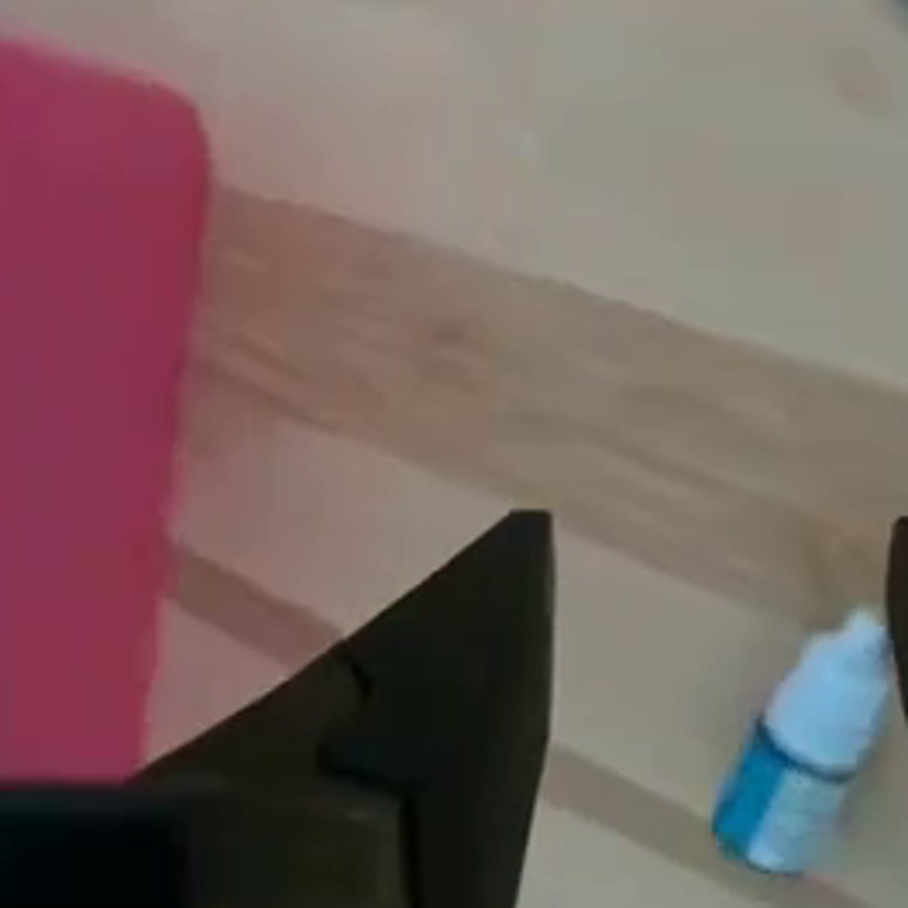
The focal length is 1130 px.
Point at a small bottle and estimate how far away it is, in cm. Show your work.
Pixel: (782, 796)
Edges: (752, 865), (876, 616)
Apparent size = sqrt((876 - 752)^2 + (865 - 616)^2) = 278 px
Actual size ≈ 4.7 cm
Distance = focal length * actual size / apparent size = 1130 * 4.7 / 278 = 19.1 cm
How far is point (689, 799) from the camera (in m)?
0.215
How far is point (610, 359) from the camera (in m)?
0.214
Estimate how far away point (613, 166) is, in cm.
21.0
